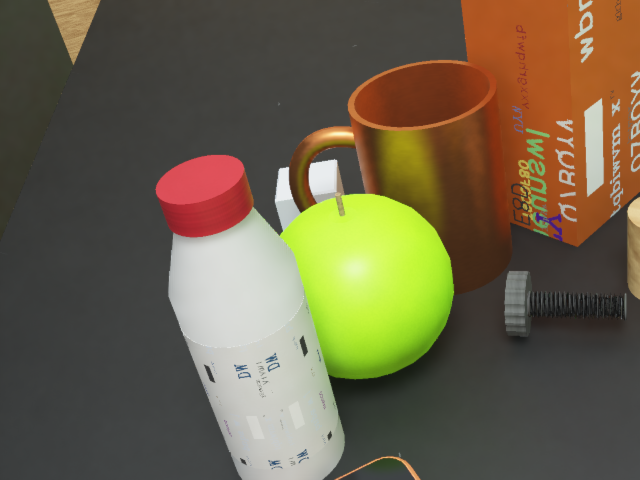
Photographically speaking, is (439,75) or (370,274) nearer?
(370,274)

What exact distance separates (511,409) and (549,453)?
2.7 centimetres

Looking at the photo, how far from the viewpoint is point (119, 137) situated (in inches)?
25.15

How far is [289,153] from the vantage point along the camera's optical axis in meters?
0.565

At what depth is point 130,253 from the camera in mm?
506

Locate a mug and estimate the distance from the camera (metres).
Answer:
[429,158], 0.372 metres

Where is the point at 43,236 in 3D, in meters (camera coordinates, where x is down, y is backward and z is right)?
(-0.002, -0.543, -0.175)

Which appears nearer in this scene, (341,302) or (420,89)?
(341,302)

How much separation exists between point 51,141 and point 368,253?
399mm

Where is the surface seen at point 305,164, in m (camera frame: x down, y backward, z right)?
(-0.036, -0.413, -0.007)

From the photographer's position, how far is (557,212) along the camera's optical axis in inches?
16.64

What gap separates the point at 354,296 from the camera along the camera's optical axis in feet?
1.099

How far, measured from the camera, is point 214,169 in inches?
11.27

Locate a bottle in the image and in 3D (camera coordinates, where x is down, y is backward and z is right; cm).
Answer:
(248, 325), at (2.9, -29.0, -2.4)

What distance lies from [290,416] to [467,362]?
97 millimetres

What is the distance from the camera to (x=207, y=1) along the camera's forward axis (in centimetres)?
85.4

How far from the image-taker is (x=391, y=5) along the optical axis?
2.439 feet

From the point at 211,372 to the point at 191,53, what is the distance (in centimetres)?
49.4

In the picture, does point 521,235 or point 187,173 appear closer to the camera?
point 187,173
